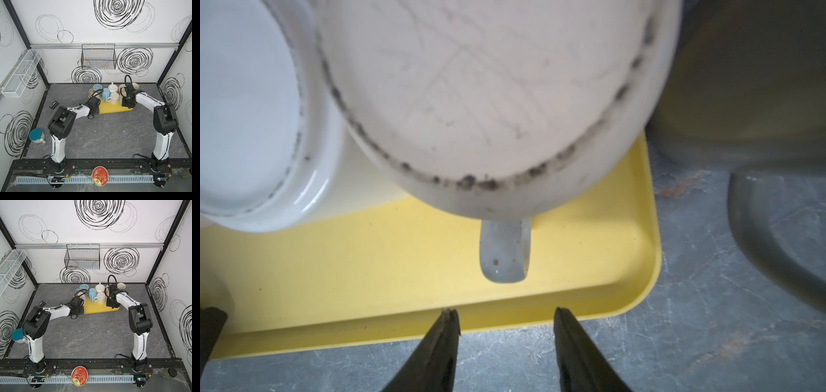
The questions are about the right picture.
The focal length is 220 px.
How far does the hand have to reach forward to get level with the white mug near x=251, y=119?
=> 0.3in.
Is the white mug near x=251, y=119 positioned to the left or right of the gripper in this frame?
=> Left.
